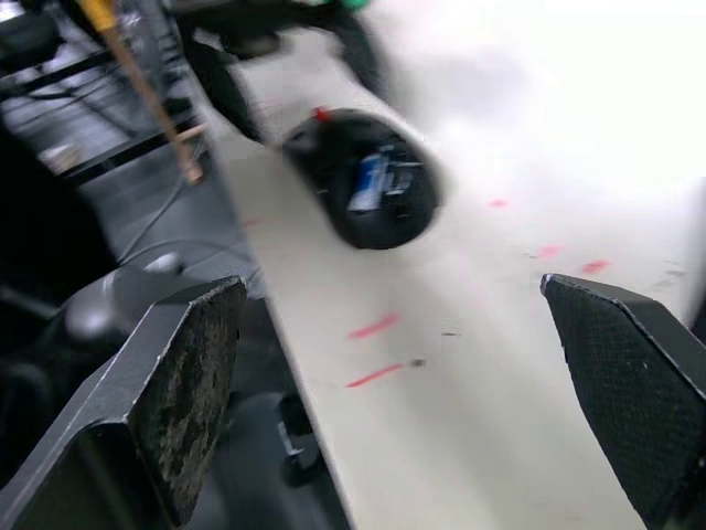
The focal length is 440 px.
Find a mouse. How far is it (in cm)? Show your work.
Location: (373, 181)
Endpoints: (321, 203), (412, 143)
Size in the image = √((412 − 321)² + (203 − 143)²) = 109 px
Real size ≈ 5.6 cm
Depth = focal length × real size / size in the image = 440 × 5.6 / 109 = 22.6 cm
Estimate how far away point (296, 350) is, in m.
0.193
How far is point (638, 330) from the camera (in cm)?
6.9
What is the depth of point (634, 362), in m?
0.069
